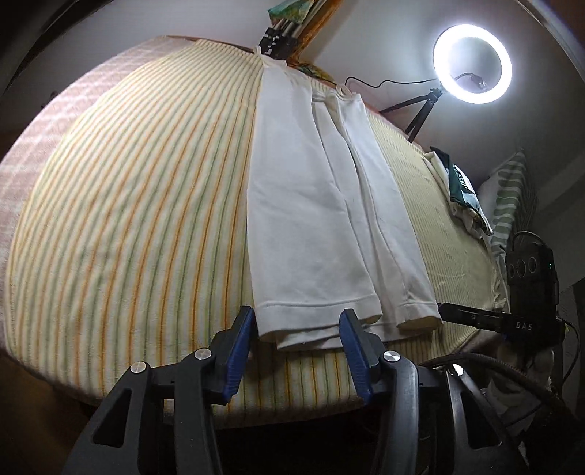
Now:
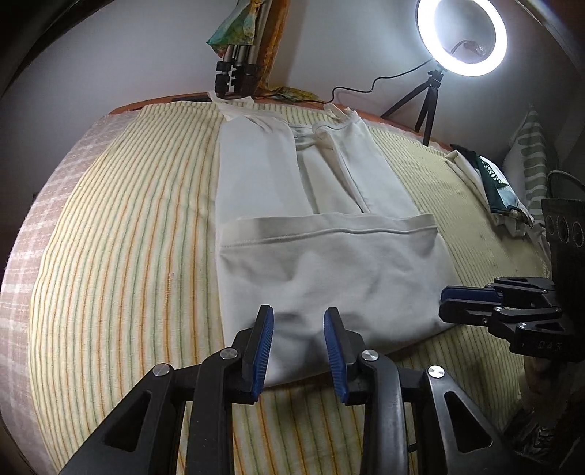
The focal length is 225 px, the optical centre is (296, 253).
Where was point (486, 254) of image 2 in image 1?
[438, 222]
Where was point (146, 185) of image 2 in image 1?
[203, 81]
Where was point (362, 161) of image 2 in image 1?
[354, 124]
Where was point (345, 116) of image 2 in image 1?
[350, 95]
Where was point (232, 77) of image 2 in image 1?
[273, 43]
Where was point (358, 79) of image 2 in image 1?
[370, 75]
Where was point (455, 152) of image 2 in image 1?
[432, 153]
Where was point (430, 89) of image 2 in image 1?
[428, 102]
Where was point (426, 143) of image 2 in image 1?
[410, 140]
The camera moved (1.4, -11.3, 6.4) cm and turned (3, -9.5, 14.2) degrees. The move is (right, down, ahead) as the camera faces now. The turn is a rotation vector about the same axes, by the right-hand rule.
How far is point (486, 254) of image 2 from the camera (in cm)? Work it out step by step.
Match in image 1: (438, 222)
Lens distortion: too large to triangulate
Depth by eye ≈ 24.4 cm
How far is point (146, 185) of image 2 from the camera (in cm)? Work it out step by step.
Match in image 1: (203, 81)
Lens distortion: too large to triangulate
Depth by eye ≈ 17.7 cm
